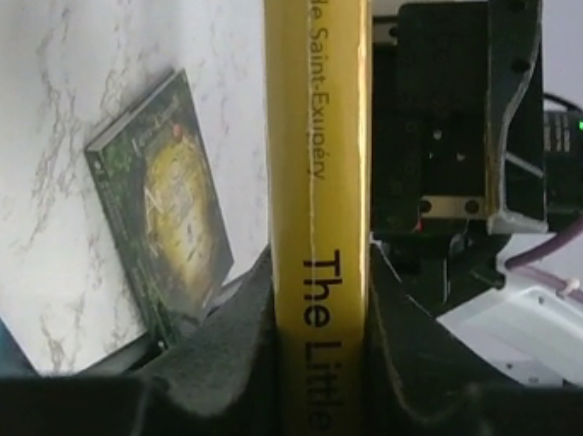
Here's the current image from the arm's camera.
Between the spot at (50, 387) and the spot at (261, 373), the more distant from the lens is the spot at (261, 373).
The spot at (261, 373) lies at a distance from the spot at (23, 346) of about 38.7 cm.
Looking at the spot at (546, 58) and the spot at (82, 162), the camera sits closer to the spot at (82, 162).
From the spot at (50, 387) to the spot at (82, 162) it is 46.0 cm.
Seen from the camera, the spot at (21, 312) lies at a depth of 42.7 cm.
The image puts the spot at (46, 363) at a depth of 45.6 cm.
The estimated depth of the spot at (23, 346) from the camera is 43.1 cm.
